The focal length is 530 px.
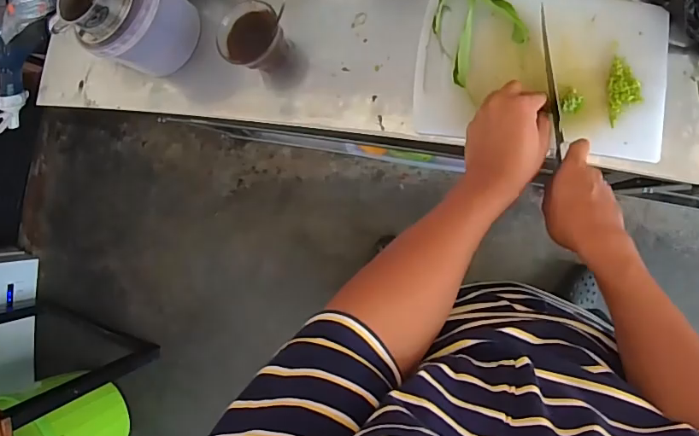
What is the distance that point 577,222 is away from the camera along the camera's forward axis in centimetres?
46.8

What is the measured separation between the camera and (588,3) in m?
0.56

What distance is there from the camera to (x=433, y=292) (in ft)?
1.37

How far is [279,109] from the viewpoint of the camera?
655 millimetres

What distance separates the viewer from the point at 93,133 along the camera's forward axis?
162.1 centimetres

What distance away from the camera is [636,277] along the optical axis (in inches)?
16.11

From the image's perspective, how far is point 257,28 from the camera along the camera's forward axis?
584 millimetres

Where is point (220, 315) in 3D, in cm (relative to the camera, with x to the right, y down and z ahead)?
(-39.4, 28.0, 151.1)

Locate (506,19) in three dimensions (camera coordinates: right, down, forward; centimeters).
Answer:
(17.6, -23.9, 57.3)

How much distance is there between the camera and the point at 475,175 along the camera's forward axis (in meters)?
0.49

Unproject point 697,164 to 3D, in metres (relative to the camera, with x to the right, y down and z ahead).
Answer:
(0.419, -0.069, 0.535)

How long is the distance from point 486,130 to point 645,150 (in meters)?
0.21

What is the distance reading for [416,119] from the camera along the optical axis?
1.997ft
